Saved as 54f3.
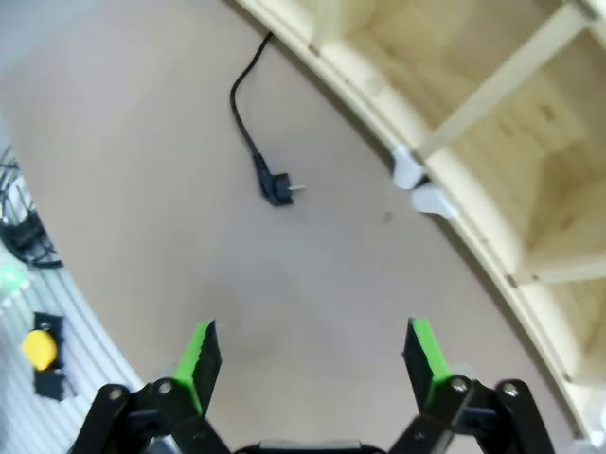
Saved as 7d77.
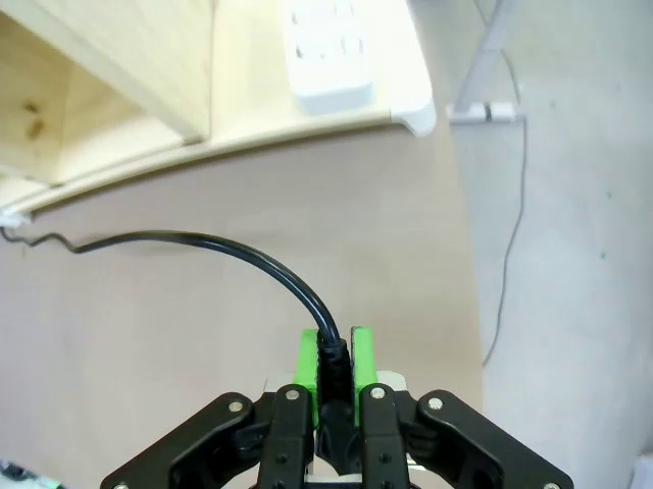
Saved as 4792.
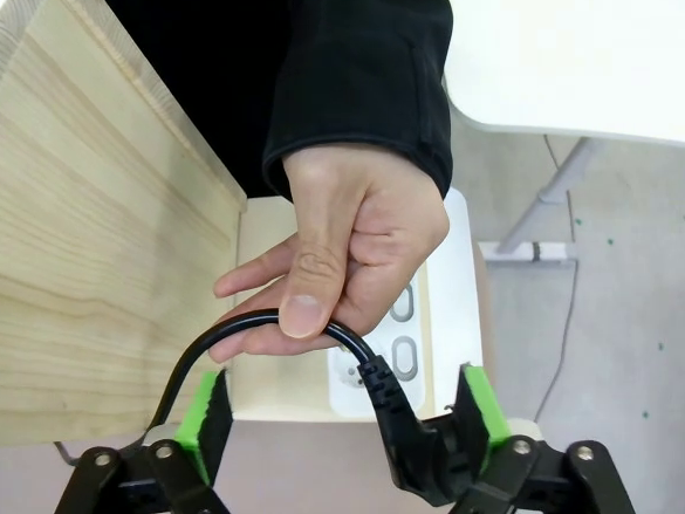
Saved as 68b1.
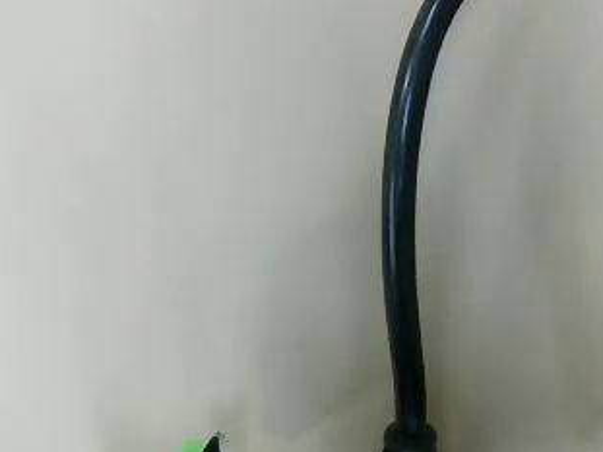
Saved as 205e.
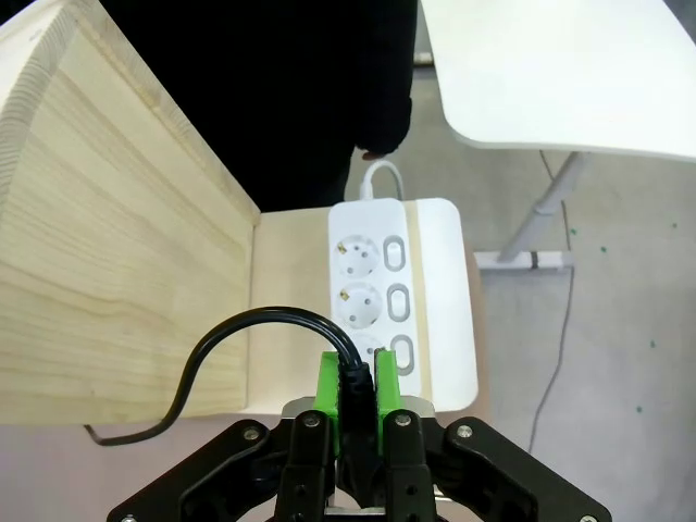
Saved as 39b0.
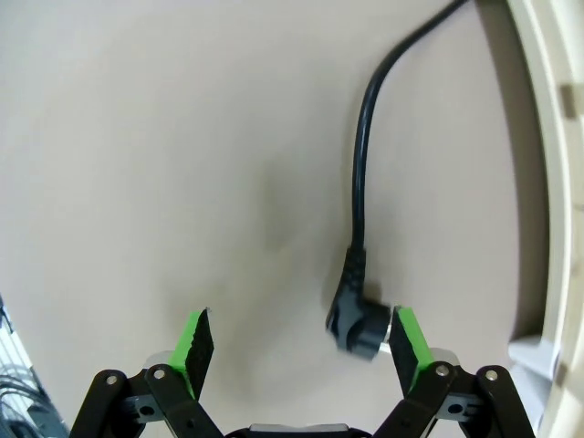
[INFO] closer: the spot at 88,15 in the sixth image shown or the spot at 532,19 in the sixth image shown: the spot at 532,19 in the sixth image shown
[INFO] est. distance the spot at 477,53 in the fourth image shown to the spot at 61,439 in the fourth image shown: 0.143 metres
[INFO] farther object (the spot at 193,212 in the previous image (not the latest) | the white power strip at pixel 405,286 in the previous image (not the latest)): the white power strip at pixel 405,286 in the previous image (not the latest)
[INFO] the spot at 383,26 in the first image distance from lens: 0.402 metres
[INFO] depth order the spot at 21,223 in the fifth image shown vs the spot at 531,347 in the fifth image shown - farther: the spot at 531,347 in the fifth image shown
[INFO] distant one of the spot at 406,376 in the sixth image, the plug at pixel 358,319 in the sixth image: the plug at pixel 358,319 in the sixth image
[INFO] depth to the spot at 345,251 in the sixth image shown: 0.197 metres
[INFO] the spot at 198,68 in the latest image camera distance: 0.173 metres
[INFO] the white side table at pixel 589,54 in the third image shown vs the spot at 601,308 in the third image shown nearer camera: the white side table at pixel 589,54 in the third image shown
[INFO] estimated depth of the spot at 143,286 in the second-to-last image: 0.203 metres
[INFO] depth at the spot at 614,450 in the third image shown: 1.084 metres
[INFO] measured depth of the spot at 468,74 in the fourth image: 0.157 metres
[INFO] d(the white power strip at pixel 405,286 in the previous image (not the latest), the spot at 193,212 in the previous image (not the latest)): 0.174 metres
